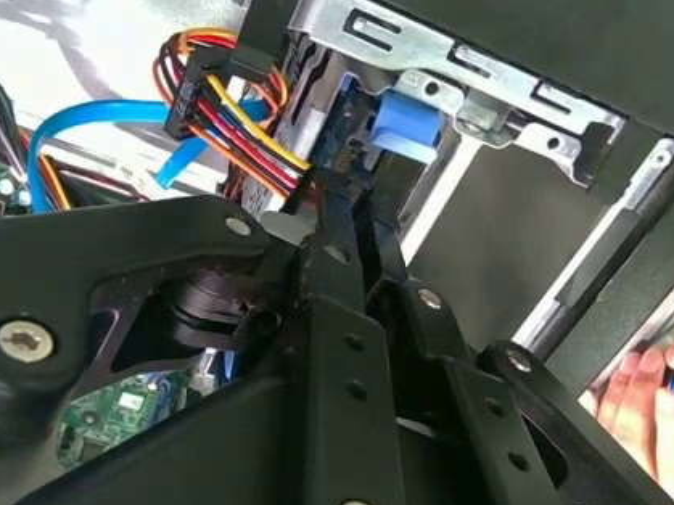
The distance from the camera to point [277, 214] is 0.131 m.
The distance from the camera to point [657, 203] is 0.163 m.
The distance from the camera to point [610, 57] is 0.141 m.
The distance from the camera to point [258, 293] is 0.114 m.
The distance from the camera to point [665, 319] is 0.416 m.
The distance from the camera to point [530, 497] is 0.079 m.
